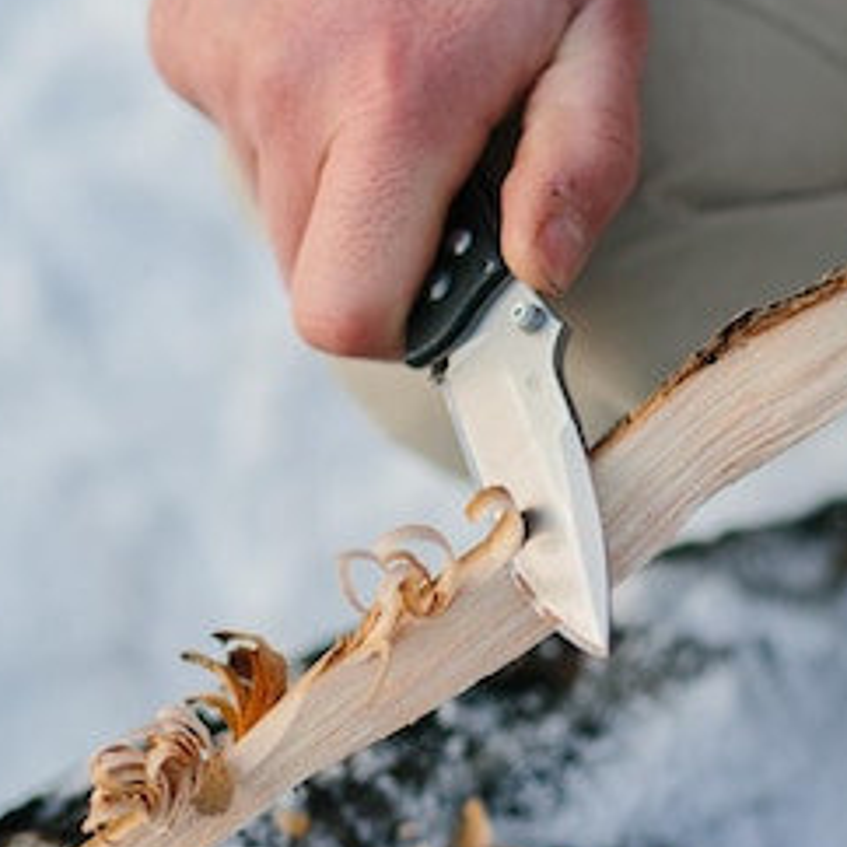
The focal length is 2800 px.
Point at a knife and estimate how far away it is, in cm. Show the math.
Position in the image: (512, 404)
Endpoints: (463, 187), (582, 649)
Size in pixels = √((582 − 463)² + (649 − 187)²) = 477 px
Actual size ≈ 10.3 cm
Depth = focal length × actual size ÷ size in pixels = 2800 × 10.3 ÷ 477 = 60.5 cm
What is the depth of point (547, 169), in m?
0.624
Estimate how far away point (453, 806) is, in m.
0.652
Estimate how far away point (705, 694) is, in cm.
70.3
